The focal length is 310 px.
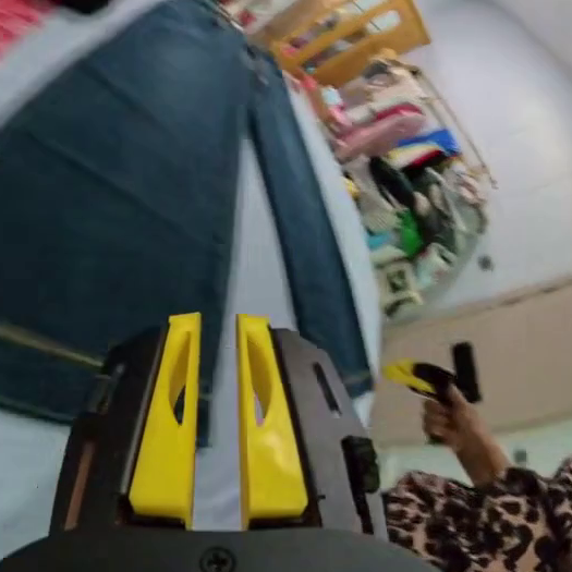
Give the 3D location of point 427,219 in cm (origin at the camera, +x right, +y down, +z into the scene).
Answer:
(99.7, -47.0, 206.4)

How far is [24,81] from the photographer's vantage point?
0.792 ft

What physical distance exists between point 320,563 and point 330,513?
0.02 m

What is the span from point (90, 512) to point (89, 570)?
16mm

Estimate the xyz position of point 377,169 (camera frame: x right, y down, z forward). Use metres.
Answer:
(0.685, -0.842, 2.163)

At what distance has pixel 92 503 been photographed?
0.05 metres

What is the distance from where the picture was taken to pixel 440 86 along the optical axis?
2.10 metres

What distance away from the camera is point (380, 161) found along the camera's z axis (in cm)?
215.5

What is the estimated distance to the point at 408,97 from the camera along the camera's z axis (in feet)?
7.38

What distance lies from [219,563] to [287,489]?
0.93 inches

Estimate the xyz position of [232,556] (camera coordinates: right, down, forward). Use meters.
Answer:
(-0.007, 0.048, 0.041)

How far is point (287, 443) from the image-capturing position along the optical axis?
0.238ft

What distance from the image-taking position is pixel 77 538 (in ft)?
0.12

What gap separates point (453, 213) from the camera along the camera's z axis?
2136 millimetres

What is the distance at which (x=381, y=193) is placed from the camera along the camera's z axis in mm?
2145
